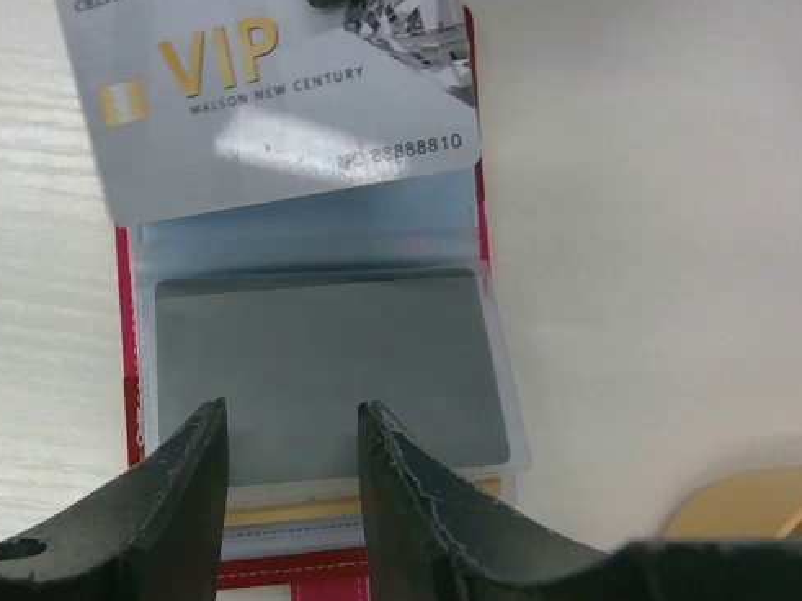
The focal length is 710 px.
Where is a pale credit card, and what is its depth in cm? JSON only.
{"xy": [260, 98], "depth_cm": 14.5}
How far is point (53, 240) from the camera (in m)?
0.188
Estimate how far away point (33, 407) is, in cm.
18.5
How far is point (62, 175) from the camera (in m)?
0.189
